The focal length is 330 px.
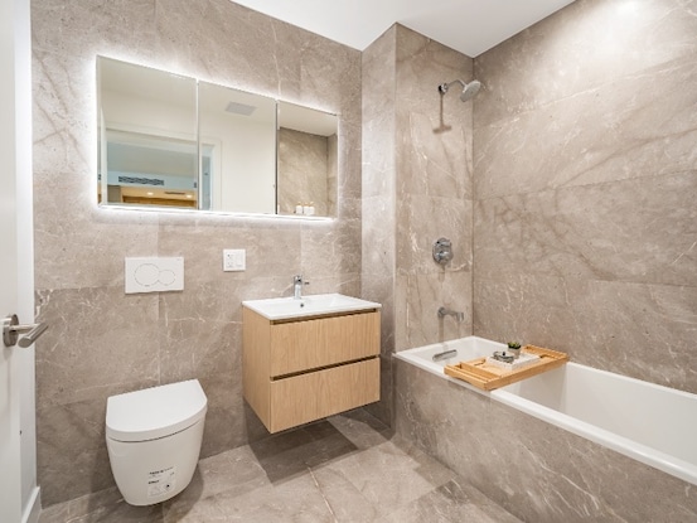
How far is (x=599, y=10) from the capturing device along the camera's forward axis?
1770 millimetres

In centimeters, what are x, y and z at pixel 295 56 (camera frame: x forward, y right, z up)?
(209, -33, 129)

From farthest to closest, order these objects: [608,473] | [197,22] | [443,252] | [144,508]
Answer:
[443,252] > [197,22] > [144,508] > [608,473]

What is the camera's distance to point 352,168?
234 centimetres

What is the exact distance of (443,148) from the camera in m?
2.30

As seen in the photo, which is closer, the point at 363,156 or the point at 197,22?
the point at 197,22

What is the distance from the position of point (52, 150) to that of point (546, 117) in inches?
103

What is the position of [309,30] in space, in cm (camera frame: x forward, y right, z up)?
(212, -25, 148)

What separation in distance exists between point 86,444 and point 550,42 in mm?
3308

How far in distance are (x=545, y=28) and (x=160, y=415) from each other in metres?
2.91

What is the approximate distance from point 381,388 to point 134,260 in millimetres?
1654

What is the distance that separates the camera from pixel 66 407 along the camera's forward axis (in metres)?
1.52

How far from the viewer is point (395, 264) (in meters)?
2.11

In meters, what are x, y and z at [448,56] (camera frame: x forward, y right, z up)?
(2.31, 0.70, 1.44)

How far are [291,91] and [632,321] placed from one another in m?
2.30

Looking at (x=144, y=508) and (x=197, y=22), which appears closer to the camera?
(x=144, y=508)

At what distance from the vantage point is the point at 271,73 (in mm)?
2014

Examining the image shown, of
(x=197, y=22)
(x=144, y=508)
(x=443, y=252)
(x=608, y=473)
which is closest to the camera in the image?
(x=608, y=473)

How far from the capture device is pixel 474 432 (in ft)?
5.28

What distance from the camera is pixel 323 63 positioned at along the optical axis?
2192 mm

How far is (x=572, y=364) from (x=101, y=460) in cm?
250

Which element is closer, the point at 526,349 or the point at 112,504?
the point at 112,504

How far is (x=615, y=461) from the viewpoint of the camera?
45.0 inches
